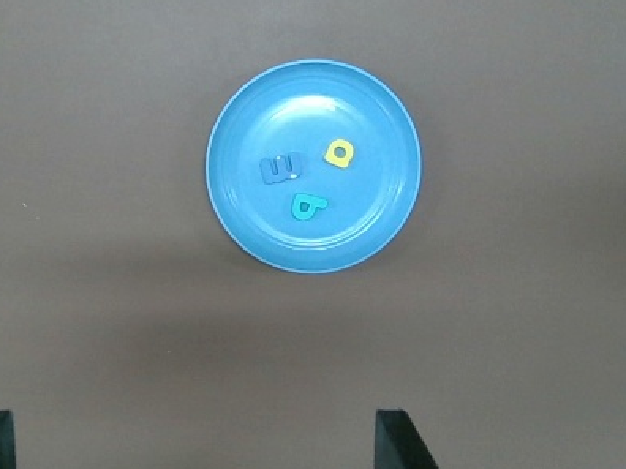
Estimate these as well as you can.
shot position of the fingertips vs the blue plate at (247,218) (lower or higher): lower
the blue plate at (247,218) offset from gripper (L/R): 0.021 m right
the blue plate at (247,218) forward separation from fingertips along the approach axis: 0.418 m
